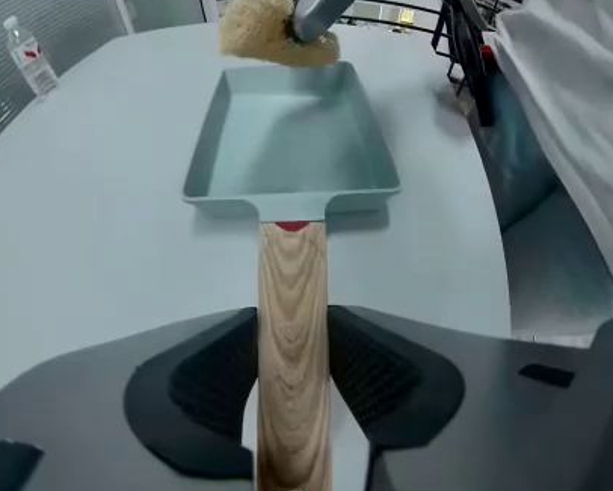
I want to know how far point (375, 15) is from the camera.
141.5 cm
Depth reading at point (264, 245)?
11.7 cm
Work out which of point (183, 111) and point (225, 358) is closer to the camera.
point (225, 358)
